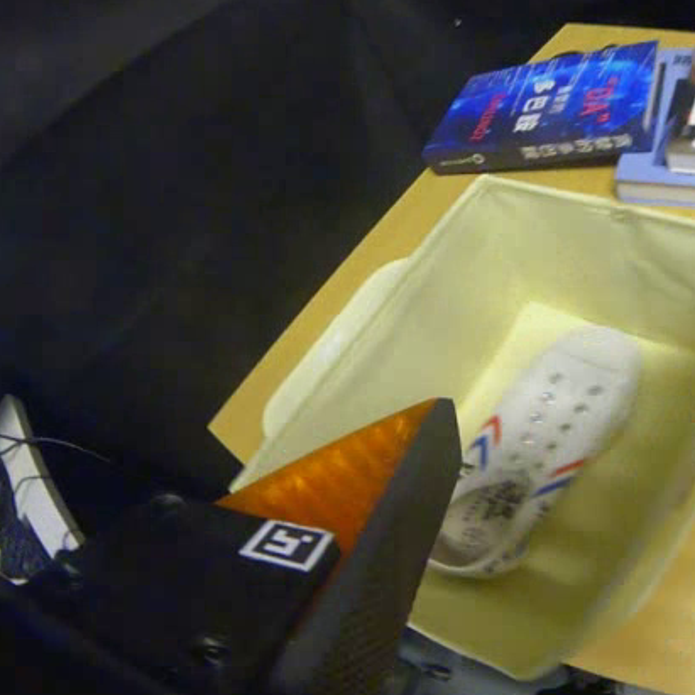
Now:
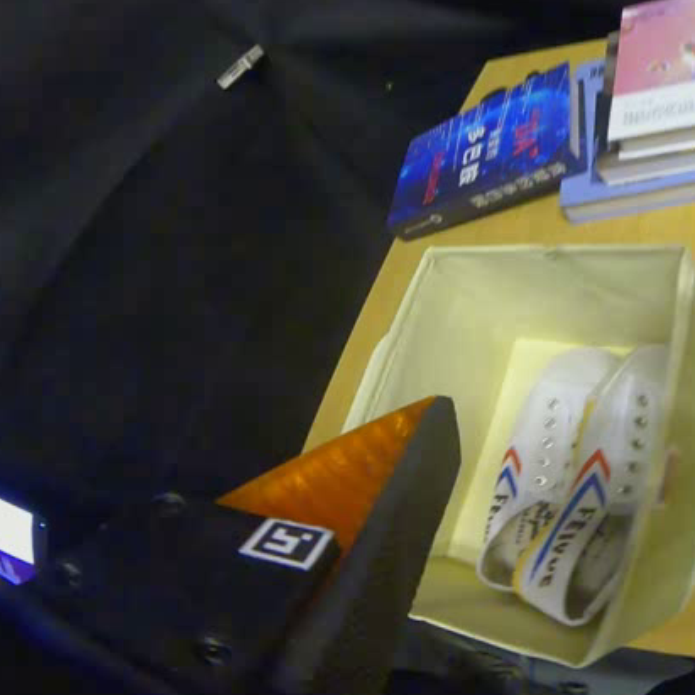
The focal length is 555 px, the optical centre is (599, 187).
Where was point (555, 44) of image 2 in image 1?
[641, 24]
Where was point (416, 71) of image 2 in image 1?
[490, 15]
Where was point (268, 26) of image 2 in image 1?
out of view
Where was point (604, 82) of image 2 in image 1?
[691, 70]
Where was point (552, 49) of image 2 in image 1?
[637, 28]
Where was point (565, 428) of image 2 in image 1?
[562, 408]
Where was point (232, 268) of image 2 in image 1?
[240, 163]
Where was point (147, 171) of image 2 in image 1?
[190, 44]
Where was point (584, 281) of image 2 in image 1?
[640, 256]
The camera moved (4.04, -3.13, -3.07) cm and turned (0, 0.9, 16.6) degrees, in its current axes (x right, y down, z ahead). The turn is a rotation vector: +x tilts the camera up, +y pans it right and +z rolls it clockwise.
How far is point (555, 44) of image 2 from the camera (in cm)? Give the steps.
Same point in image 1: (641, 24)
Lens distortion: too large to triangulate
Estimated depth ≈ 86.9 cm
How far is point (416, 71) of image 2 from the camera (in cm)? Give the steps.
Same point in image 1: (490, 15)
Lens distortion: too large to triangulate
Estimated depth ≈ 96.1 cm
